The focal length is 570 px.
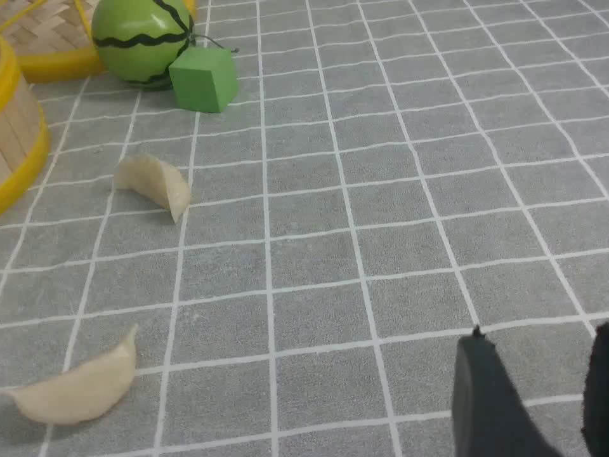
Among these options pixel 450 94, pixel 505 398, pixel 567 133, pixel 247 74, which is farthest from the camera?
pixel 247 74

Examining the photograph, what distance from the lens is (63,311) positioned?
29.7cm

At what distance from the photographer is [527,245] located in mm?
296

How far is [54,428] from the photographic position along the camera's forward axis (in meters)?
0.248

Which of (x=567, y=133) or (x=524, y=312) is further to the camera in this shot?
(x=567, y=133)

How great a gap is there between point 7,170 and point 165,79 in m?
0.139

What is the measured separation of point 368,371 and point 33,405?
0.139 m

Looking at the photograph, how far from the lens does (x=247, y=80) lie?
1.511 feet

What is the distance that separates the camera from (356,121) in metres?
0.401

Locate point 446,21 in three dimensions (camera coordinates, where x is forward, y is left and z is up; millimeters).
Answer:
(500, -122, 178)

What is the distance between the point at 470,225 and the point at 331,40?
0.832ft

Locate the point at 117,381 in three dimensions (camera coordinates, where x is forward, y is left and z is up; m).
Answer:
(0.242, 0.078, -0.064)

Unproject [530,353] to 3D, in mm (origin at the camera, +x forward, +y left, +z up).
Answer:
(249, -98, -54)

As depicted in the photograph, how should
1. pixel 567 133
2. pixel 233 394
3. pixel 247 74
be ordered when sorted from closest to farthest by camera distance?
pixel 233 394 → pixel 567 133 → pixel 247 74

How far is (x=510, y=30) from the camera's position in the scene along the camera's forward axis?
474 millimetres

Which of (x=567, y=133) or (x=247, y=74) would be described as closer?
(x=567, y=133)

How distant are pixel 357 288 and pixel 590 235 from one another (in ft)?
0.409

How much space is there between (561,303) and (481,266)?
40 millimetres

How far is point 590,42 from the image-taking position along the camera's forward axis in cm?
44.5

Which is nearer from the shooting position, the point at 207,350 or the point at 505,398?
the point at 505,398

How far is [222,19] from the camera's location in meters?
0.551

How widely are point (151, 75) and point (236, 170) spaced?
0.124m

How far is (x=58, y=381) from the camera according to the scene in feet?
0.781
